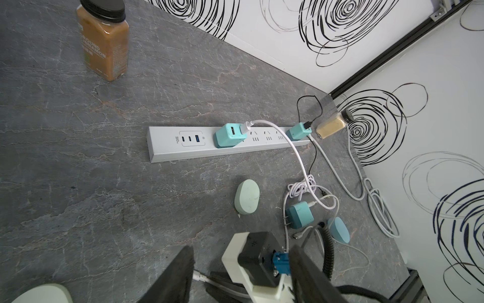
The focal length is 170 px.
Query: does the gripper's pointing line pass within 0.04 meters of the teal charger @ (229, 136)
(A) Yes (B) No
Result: A
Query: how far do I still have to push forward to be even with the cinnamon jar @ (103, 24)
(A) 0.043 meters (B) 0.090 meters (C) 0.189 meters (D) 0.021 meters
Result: C
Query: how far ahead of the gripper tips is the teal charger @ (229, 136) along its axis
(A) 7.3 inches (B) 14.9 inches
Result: A
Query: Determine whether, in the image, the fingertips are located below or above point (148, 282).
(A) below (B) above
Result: B
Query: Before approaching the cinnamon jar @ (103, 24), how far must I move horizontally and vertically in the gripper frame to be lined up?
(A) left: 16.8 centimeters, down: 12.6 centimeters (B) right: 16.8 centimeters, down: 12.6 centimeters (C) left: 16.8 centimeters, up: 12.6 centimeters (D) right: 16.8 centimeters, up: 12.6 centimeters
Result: C
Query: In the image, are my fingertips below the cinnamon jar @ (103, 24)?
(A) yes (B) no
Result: A
